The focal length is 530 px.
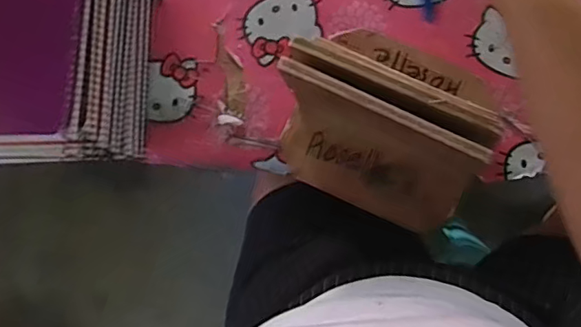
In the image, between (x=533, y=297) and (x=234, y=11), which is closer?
(x=533, y=297)

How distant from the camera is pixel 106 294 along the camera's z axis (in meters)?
1.375

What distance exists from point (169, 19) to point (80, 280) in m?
0.962

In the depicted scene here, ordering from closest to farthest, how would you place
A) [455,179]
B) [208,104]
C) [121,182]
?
[455,179] < [208,104] < [121,182]

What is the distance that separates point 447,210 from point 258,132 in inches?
8.18

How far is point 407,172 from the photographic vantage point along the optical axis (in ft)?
1.689

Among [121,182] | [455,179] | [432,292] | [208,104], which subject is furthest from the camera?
[121,182]

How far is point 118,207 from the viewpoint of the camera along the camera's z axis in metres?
1.381

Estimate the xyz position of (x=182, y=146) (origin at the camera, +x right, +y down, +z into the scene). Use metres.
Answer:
(-0.107, -0.019, 0.575)

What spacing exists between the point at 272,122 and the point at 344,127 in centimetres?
7.6

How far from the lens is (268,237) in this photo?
1.963 feet

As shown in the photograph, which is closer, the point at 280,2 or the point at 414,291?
the point at 414,291

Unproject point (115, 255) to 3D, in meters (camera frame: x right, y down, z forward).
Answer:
(-0.406, 0.214, 1.381)

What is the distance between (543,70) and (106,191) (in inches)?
47.83

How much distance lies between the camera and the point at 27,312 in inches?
53.45

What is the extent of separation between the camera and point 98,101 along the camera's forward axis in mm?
494

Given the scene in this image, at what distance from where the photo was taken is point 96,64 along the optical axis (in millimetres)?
492

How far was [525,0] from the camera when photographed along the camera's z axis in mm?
284

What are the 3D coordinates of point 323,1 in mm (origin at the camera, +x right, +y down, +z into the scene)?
(37, -176, 562)

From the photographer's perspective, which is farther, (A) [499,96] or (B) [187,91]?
(B) [187,91]

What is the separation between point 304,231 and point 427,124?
0.715 feet

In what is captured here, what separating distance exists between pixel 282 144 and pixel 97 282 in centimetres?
98.6

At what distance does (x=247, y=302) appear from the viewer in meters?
0.539
